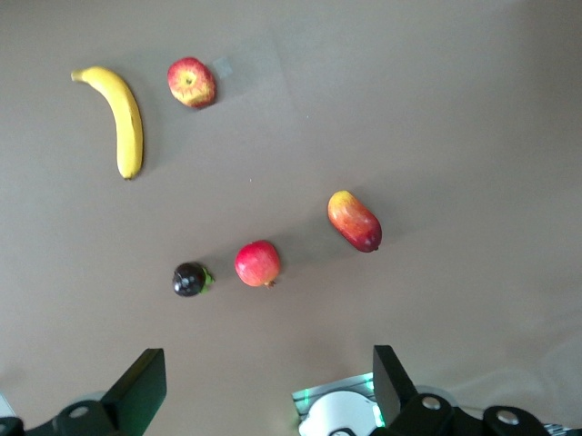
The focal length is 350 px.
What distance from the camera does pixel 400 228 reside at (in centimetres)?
64.7

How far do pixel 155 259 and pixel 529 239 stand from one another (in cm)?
70.3

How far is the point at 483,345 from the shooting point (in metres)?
0.71

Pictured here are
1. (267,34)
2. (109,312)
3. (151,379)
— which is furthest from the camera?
(109,312)

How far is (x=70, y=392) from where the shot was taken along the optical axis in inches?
29.16

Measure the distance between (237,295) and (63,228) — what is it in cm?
34.9

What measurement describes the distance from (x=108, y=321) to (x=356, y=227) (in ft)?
1.71

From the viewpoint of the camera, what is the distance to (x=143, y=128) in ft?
2.00

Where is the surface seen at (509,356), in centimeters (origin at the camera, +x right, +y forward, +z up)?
(44.1, 71.3, -27.5)

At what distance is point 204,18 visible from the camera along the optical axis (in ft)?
1.85

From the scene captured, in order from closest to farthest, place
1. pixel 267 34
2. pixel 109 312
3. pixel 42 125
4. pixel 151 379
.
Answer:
pixel 151 379 < pixel 267 34 < pixel 42 125 < pixel 109 312

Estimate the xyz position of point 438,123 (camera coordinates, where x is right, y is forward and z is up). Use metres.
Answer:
(0.248, 0.600, 0.168)

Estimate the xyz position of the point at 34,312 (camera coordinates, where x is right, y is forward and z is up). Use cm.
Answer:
(-51.7, 69.5, -18.1)

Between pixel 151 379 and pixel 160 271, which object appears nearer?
pixel 151 379

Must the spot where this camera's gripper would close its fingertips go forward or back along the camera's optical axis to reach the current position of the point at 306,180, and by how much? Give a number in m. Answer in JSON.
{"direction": "forward", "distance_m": 0.463}

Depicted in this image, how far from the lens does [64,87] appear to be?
592 mm

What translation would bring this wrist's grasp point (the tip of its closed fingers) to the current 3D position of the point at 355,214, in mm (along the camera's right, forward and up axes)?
(113, 427, 74)

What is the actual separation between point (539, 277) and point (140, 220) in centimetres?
76.3

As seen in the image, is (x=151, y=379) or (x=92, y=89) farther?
(x=92, y=89)

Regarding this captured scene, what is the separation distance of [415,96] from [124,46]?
49.0cm

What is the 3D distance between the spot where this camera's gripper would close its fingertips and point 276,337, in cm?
56.7

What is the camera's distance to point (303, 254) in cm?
66.2

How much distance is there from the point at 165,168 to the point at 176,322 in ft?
1.00

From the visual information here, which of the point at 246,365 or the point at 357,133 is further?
the point at 246,365

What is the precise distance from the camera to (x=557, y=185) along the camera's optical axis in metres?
0.62

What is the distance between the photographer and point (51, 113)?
602 millimetres

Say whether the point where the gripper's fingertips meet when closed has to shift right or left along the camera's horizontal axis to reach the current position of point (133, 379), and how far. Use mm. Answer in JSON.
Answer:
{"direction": "left", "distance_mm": 46}
